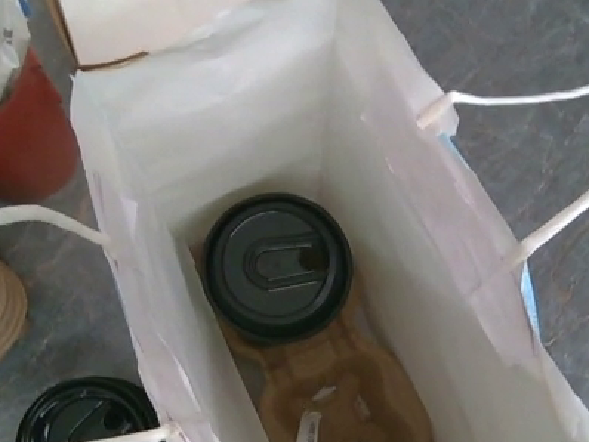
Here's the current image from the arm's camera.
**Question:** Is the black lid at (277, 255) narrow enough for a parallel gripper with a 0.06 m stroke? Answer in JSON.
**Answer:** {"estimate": false}

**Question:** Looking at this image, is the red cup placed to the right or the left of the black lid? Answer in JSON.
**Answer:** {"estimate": "left"}

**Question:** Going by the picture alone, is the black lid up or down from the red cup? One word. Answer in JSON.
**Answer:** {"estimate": "down"}

